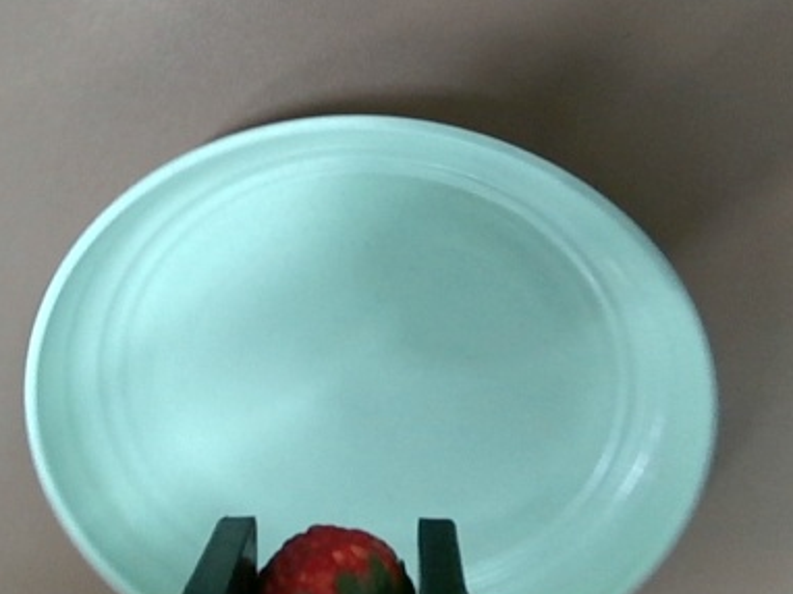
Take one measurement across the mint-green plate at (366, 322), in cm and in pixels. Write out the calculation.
Actual span ≈ 18.8 cm
Opposite edges: (32, 335), (713, 401)
Span in the image = sqrt((713 - 32)^2 + (401 - 335)^2) = 684 px
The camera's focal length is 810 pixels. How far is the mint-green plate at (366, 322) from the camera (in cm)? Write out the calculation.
Depth = focal length * actual span / span in the image = 810 * 18.8 / 684 = 22.3 cm
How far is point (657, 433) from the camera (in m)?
0.237
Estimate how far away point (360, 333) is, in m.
0.241
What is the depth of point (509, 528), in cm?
26.6
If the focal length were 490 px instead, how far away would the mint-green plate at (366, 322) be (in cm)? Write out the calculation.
Depth = focal length * actual span / span in the image = 490 * 18.8 / 684 = 13.5 cm
